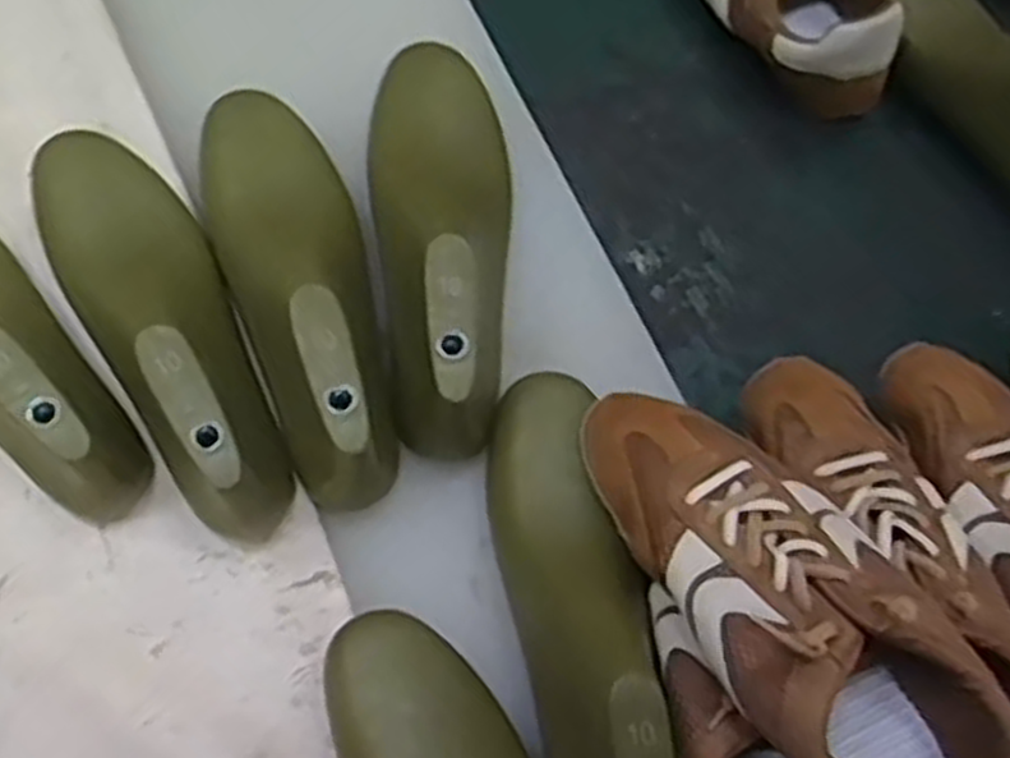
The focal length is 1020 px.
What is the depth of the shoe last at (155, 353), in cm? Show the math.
Endpoints: (57, 134), (284, 515)
True span ≈ 24.6 cm
Span in the image = √((284 − 57)² + (515 − 134)²) = 443 px
Distance from the camera = focal length × true span ÷ span in the image = 1020 × 24.6 ÷ 443 = 56.6 cm
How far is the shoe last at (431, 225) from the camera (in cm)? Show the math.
Endpoints: (436, 41), (436, 459)
True span ≈ 24.1 cm
Span in the image = 459 − 41 = 418 px
Distance from the camera = focal length × true span ÷ span in the image = 1020 × 24.1 ÷ 418 = 58.8 cm
